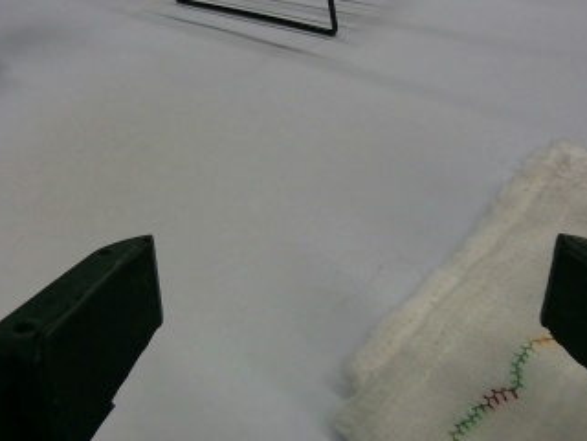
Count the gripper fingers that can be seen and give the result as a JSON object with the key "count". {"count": 2}
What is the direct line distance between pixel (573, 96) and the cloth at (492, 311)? 133 mm.
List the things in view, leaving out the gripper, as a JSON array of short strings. ["cream cloth with colourful stitching", "black wire frame", "white surface"]
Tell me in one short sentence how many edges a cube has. A cube has twelve edges.
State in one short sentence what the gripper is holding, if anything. The gripper isn't holding anything.
